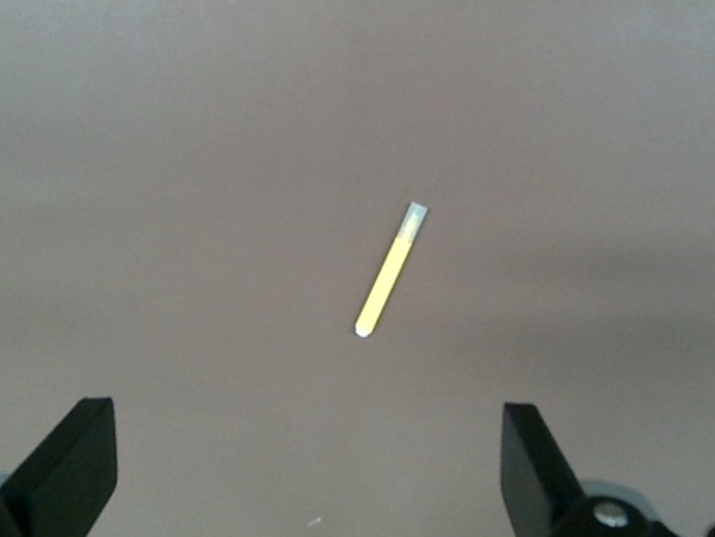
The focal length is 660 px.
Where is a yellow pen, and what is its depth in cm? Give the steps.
Location: (390, 270)
Edges: (361, 335), (419, 206)
Size in pixels = √((419 − 361)² + (335 − 206)²) = 141 px
Actual size ≈ 13.2 cm
Distance = focal length × actual size ÷ size in pixels = 660 × 13.2 ÷ 141 = 61.8 cm
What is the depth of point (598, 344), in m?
0.608
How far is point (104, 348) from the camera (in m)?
0.613
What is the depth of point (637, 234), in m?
0.592
